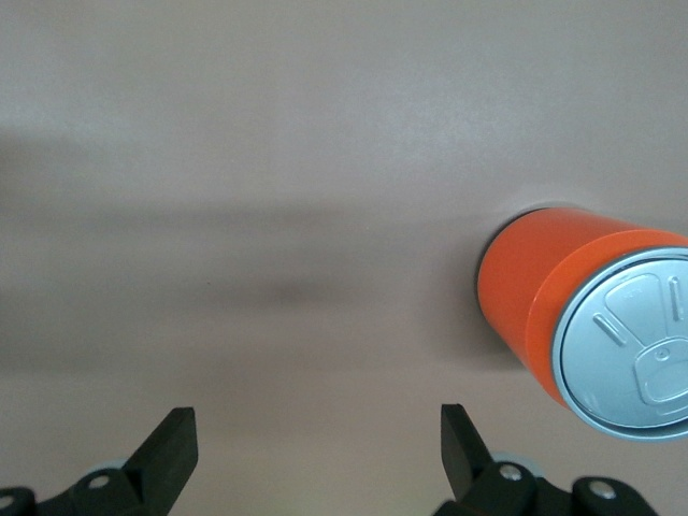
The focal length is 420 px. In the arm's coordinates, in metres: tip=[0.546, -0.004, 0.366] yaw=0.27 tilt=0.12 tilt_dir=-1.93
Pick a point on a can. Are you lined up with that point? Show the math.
Can: pixel (584, 289)
Spot straight below the gripper: (356, 243)
Gap right in the picture ≈ 0.184 m
Gap up in the picture ≈ 0.000 m
Picture right, in the arm's axes = (cos(yaw), sin(yaw)) = (cos(0.27), sin(0.27)) = (0.964, 0.267)
Picture up, in the arm's axes = (-sin(yaw), cos(yaw)) = (-0.267, 0.964)
Move = gap right × picture right + gap up × picture up = 0.184 × (0.964, 0.267) + 0.000 × (-0.267, 0.964) = (0.177, 0.049) m
New position = tip + move = (0.546, -0.004) + (0.177, 0.049) = (0.723, 0.045) m
Distance to move = √(0.177² + 0.049²) = 0.184 m
Lined up (within 0.02 m)? 0.184 ≥ 0.02, so no
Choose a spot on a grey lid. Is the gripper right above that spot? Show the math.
Grey lid: pixel (619, 346)
Spot straight below the gripper: (356, 243)
Gap right in the picture ≈ 0.217 m
Gap up in the picture ≈ -0.048 m
Picture right, in the arm's axes = (cos(yaw), sin(yaw)) = (cos(0.27), sin(0.27)) = (0.964, 0.267)
Picture up, in the arm's axes = (-sin(yaw), cos(yaw)) = (-0.267, 0.964)
Move = gap right × picture right + gap up × picture up = 0.217 × (0.964, 0.267) + (-0.048) × (-0.267, 0.964) = (0.222, 0.012) m
New position = tip + move = (0.546, -0.004) + (0.222, 0.012) = (0.768, 0.008) m
Distance to move = √(0.222² + 0.012²) = 0.222 m
Lined up (within 0.02 m)? 0.222 ≥ 0.02, so no
